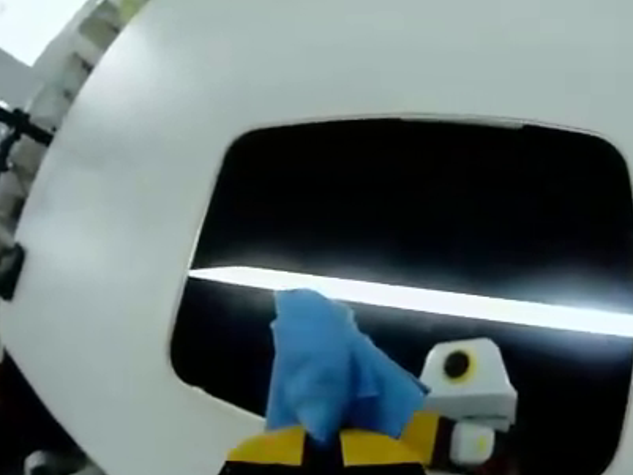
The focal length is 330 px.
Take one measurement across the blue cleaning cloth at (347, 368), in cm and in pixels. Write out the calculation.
Actual span ≈ 4.6 cm
Endpoints: (273, 364), (407, 372)
Span in the image = √((407 − 273)² + (372 − 364)²) = 134 px
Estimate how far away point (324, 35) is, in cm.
20.5
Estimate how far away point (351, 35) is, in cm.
19.3
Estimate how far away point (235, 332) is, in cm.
16.3
